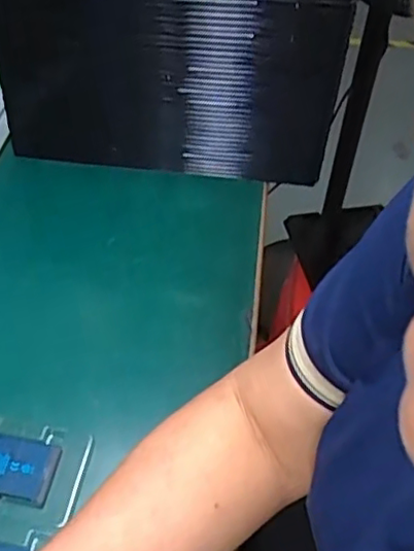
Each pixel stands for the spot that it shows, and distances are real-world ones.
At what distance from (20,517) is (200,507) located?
0.14 m

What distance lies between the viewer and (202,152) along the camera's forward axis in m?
0.69

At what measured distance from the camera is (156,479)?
0.39 meters

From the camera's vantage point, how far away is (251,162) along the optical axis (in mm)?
699

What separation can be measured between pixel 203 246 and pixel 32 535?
0.30 metres

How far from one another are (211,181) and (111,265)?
15.4cm

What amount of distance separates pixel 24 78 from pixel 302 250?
1.916 feet

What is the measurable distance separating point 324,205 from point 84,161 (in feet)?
1.56

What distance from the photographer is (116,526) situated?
369 millimetres

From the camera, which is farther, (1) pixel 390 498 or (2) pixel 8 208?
(2) pixel 8 208

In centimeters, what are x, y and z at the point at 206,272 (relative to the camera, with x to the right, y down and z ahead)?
(-0.1, -0.3, 61.8)

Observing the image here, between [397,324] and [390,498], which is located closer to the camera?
[390,498]

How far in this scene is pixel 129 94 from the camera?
0.66 m

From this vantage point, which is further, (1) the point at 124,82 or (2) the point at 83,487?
(1) the point at 124,82

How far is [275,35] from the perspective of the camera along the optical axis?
24.38 inches

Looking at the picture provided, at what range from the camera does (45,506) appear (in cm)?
45.1

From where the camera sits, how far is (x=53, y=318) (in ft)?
1.89

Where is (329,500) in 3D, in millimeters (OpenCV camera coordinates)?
(59, 110, 332)

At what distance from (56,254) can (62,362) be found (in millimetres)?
127

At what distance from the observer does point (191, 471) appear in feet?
1.28

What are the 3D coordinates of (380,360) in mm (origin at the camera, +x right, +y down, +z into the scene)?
(84, 41, 328)

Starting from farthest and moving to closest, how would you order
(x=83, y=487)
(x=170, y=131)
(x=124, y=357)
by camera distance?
(x=170, y=131) → (x=124, y=357) → (x=83, y=487)

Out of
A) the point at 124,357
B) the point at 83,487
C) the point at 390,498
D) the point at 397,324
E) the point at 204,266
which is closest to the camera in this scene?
the point at 390,498
